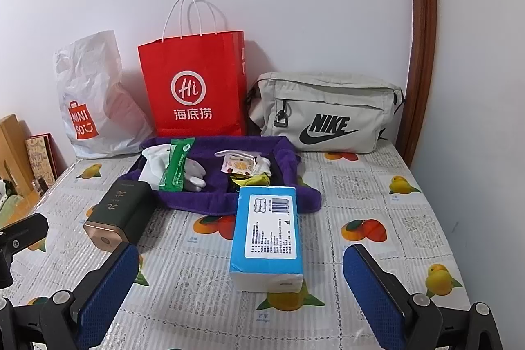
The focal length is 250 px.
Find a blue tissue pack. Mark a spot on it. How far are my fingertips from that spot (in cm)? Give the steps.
Where the fingertips would meet: pixel (243, 242), depth ≈ 12.9 cm
Blue tissue pack: pixel (267, 249), depth ≈ 30.3 cm
Ahead = object depth - fingertip depth = 30.3 - 12.9 = 17.4 cm
Right of the fingertips ≈ 3.0 cm
Down from the fingertips ≈ 5.8 cm
Total distance = sqrt(ahead^2 + right^2 + down^2) = sqrt(17.4^2 + 3.0^2 + 5.8^2) = 18.6 cm
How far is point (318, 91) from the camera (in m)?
0.528
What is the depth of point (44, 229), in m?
0.138
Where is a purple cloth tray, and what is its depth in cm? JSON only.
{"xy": [212, 201], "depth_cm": 42.4}
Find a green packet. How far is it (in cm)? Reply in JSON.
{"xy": [171, 180], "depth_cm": 44.9}
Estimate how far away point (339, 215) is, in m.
0.418
